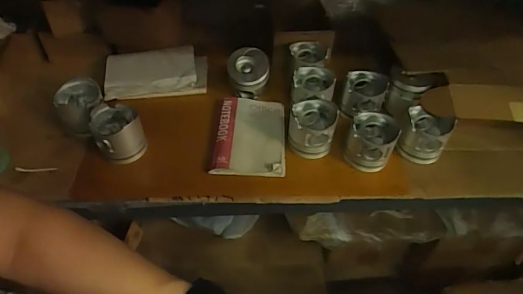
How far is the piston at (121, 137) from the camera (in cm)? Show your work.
Edge pixels: (118, 104), (118, 163)
Physical size ≈ 11.4 cm
Size in the image = 163 - 104 = 59 px
Focal length ≈ 400 px
Depth = focal length × physical size / size in the image = 400 × 11.4 / 59 = 77.3 cm
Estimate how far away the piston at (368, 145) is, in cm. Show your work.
Edge pixels: (382, 113), (361, 171)
Physical size ≈ 11.9 cm
Size in the image = √((382 - 361)² + (171 - 113)²) = 62 px
Depth = focal length × physical size / size in the image = 400 × 11.9 / 62 = 76.8 cm
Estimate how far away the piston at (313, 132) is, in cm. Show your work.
Edge pixels: (313, 99), (313, 159)
Physical size ≈ 11.8 cm
Size in the image = 159 - 99 = 60 px
Depth = focal length × physical size / size in the image = 400 × 11.8 / 60 = 78.7 cm
